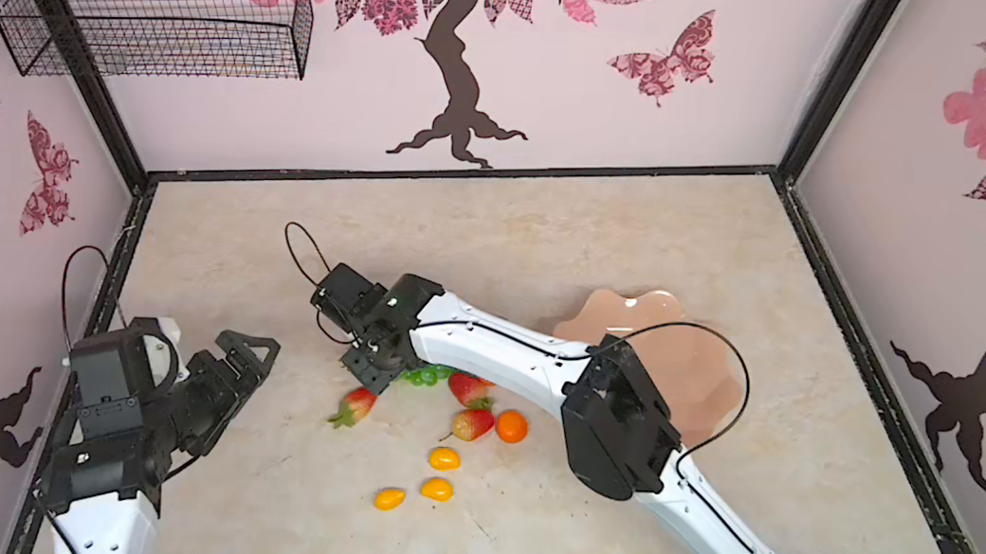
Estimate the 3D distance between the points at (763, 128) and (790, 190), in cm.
12.9
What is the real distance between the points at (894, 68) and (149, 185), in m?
1.240
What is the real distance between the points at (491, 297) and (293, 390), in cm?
32.9
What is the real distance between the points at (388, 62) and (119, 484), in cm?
76.5
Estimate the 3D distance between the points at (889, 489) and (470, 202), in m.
0.728
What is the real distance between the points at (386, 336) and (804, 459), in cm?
60.3
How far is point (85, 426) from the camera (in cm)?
57.9
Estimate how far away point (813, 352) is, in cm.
100.4
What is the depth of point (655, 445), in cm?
62.7
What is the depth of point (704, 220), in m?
1.170
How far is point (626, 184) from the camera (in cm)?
122.5
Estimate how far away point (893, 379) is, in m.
1.028
